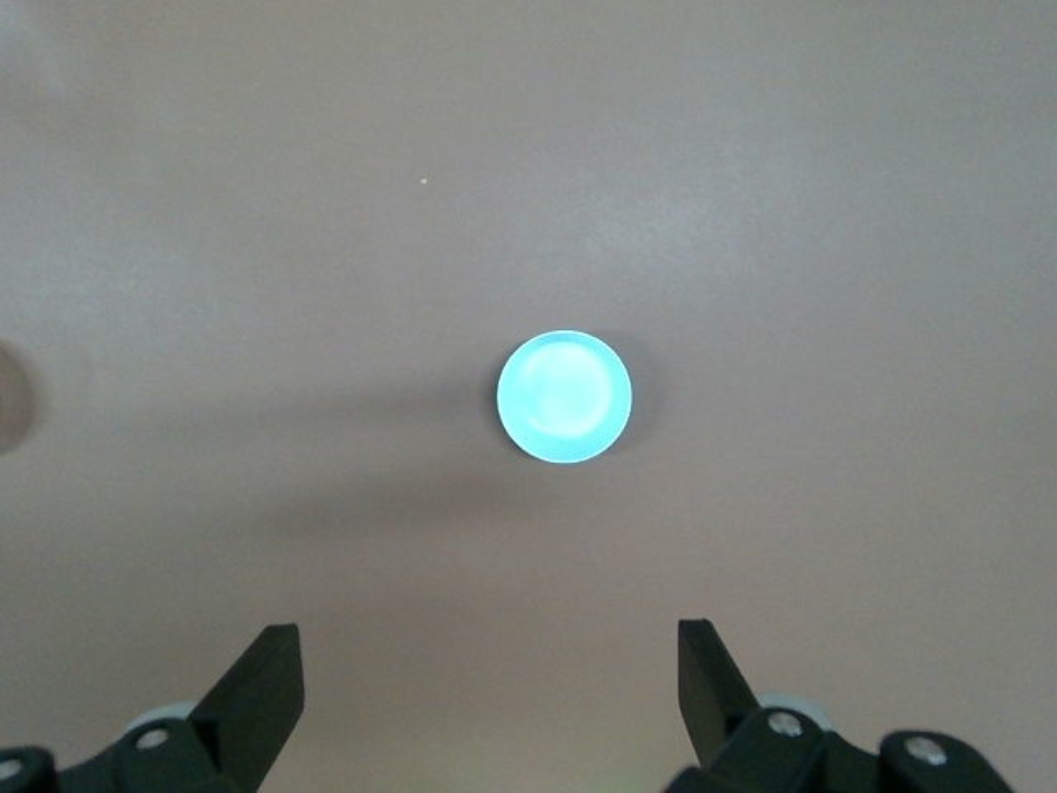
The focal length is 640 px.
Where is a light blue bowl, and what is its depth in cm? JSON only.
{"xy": [564, 395], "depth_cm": 61.2}
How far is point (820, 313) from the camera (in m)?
0.594
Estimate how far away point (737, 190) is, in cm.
57.8
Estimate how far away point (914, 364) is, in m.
0.599
